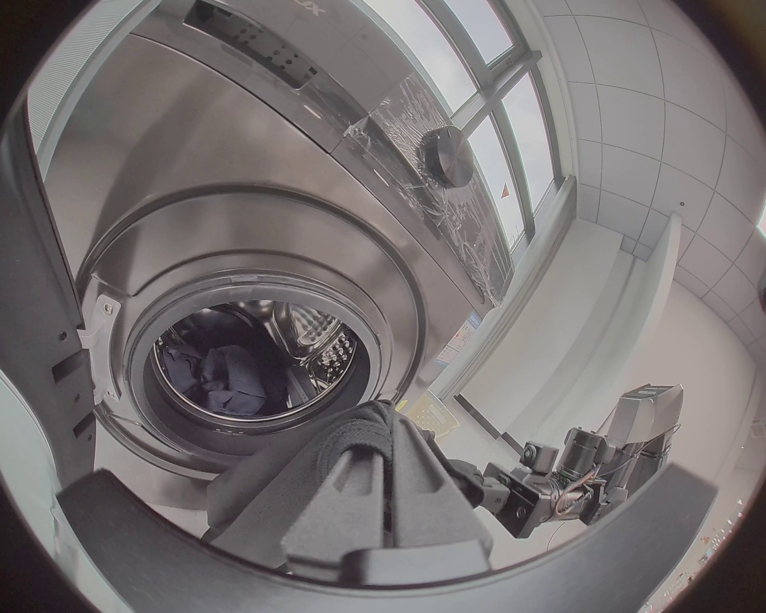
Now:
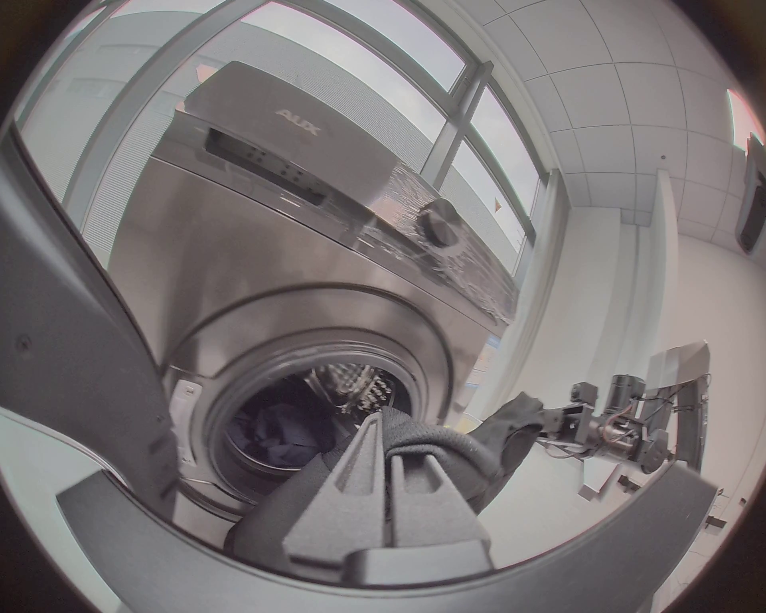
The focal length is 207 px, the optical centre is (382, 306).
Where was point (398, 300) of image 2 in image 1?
[378, 238]
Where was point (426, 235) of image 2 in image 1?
[428, 164]
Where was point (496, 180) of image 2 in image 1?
[510, 167]
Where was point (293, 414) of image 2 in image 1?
[243, 358]
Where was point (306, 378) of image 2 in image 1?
[266, 322]
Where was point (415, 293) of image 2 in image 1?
[400, 236]
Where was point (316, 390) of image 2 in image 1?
[274, 337]
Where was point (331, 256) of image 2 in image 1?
[300, 155]
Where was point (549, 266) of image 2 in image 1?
[539, 267]
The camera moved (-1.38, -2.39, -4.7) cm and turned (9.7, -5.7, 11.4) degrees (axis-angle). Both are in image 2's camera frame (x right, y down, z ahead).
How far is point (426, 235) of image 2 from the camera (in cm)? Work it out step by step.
Match in image 1: (428, 164)
Lens distortion: too large to triangulate
Estimated depth ≈ 22.3 cm
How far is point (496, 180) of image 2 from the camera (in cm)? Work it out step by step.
Match in image 1: (510, 167)
Lens distortion: too large to triangulate
Estimated depth ≈ 138.6 cm
